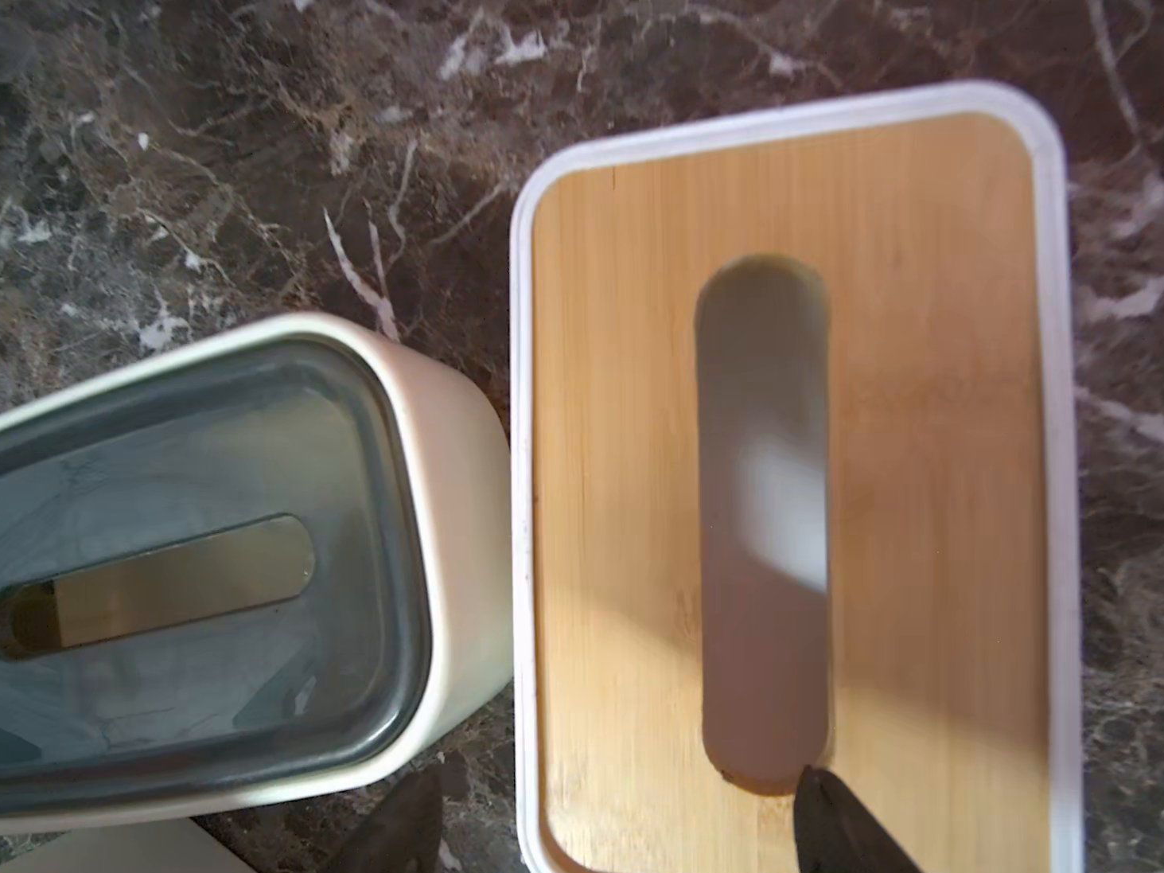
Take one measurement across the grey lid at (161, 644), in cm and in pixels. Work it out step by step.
Physical size ≈ 10.7 cm
Opposite edges: (111, 391), (191, 793)
Apparent size = √((191 - 111)² + (793 - 391)²) = 410 px
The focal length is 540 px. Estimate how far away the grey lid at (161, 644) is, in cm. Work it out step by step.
Distance from the camera = focal length × physical size / apparent size = 540 × 10.7 / 410 = 14.1 cm
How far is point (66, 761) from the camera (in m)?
0.156
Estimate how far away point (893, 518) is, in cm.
12.1
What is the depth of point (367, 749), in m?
0.134
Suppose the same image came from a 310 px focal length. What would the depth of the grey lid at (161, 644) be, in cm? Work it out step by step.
Distance from the camera = focal length × physical size / apparent size = 310 × 10.7 / 410 = 8.1 cm
